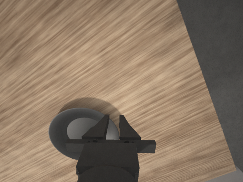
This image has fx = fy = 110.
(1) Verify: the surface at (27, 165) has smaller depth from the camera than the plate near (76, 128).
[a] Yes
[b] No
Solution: b
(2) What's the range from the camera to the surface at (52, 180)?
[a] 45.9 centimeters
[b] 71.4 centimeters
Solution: a
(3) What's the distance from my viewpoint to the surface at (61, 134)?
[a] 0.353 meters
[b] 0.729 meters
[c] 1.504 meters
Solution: a
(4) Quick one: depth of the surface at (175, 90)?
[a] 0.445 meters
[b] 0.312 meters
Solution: b
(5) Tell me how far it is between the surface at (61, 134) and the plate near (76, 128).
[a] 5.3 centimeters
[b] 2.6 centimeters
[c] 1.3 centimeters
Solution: a
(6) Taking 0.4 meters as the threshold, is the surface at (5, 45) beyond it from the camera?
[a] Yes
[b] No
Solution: b
